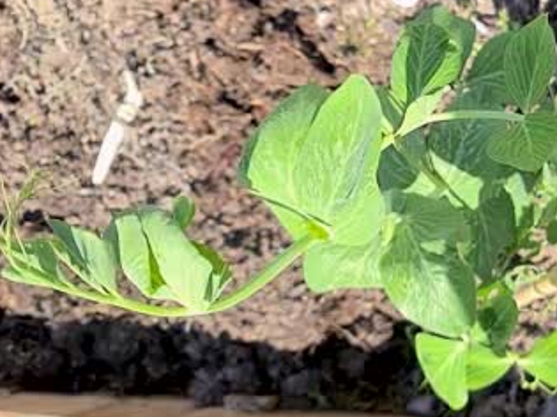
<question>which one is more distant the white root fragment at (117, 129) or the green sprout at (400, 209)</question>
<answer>white root fragment</answer>
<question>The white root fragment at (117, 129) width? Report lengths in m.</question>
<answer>0.009</answer>
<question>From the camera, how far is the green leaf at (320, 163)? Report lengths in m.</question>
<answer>0.524</answer>
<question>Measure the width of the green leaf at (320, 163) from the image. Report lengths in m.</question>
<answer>0.046</answer>
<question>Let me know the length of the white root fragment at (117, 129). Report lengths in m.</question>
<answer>0.062</answer>
